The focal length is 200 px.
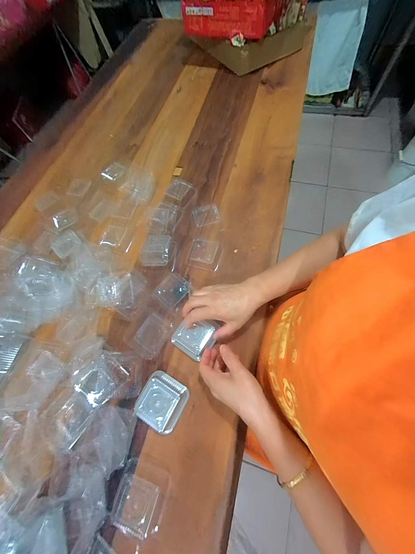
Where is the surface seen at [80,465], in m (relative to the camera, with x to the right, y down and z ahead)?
(-0.209, 0.313, 0.342)

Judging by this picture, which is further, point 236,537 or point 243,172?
point 236,537

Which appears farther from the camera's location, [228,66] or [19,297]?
[228,66]

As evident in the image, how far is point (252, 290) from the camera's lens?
0.381 metres

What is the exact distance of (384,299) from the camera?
16.3 cm

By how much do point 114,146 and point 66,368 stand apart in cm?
68.0

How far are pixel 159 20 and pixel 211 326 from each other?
1.134 metres

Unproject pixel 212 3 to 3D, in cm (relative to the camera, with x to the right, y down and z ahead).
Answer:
(1.7, -82.7, 60.9)

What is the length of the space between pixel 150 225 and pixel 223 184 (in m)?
0.248

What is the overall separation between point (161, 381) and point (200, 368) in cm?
8.4

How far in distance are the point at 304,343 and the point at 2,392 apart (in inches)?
21.81

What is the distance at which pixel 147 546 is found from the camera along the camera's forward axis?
1.053 ft

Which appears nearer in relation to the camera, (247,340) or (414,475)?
(414,475)

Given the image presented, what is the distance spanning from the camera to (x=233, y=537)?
0.757m

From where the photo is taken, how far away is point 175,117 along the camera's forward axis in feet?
2.421

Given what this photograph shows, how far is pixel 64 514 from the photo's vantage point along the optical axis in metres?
0.328

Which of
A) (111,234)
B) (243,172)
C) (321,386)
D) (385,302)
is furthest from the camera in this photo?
(243,172)

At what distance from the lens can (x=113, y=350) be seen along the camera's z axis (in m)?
0.419

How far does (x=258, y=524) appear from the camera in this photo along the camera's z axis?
2.637 ft

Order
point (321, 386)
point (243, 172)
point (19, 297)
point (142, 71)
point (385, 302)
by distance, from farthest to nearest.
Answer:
point (142, 71) → point (243, 172) → point (19, 297) → point (321, 386) → point (385, 302)

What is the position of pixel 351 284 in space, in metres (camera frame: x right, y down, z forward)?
(0.141, 0.008, 0.196)

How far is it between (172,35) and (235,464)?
135.2cm

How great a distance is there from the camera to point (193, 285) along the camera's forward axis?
1.575ft
